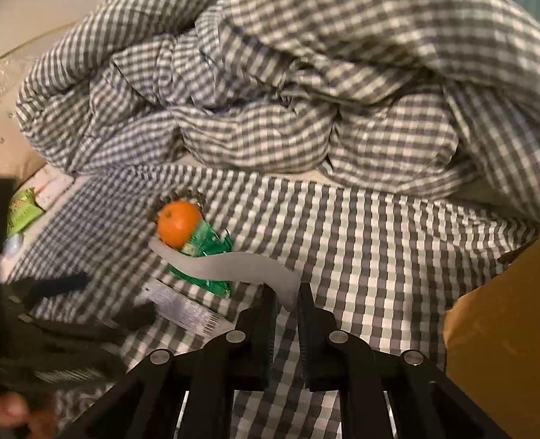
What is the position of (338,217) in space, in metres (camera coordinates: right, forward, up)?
(0.082, 0.286, 0.003)

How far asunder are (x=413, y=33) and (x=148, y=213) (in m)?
0.398

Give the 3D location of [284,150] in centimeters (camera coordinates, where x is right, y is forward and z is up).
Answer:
(1.9, 32.7, 9.3)

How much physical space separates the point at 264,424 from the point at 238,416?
0.071ft

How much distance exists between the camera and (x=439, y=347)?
0.159 m

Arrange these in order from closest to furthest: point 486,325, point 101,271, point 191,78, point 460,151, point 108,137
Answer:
point 486,325 < point 460,151 < point 101,271 < point 191,78 < point 108,137

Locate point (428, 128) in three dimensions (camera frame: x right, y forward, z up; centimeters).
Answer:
(18.5, 23.4, 11.0)

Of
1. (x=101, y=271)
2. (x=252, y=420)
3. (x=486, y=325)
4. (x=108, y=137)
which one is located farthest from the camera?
(x=108, y=137)

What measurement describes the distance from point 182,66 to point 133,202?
231mm

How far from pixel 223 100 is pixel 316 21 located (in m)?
0.187

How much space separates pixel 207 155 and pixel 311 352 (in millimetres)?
340

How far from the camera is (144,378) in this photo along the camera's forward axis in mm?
51

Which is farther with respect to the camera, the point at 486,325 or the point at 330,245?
the point at 330,245

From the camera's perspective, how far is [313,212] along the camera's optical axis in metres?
0.296

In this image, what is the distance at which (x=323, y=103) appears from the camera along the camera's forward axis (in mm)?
292

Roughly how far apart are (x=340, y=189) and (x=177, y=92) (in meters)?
0.310

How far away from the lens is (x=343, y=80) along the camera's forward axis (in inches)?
9.41

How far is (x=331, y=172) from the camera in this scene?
348 millimetres

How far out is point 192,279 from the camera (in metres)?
0.239

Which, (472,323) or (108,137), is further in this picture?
(108,137)

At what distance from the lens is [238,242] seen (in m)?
0.277

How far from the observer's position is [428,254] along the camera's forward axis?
23.2cm

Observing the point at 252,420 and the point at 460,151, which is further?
the point at 460,151
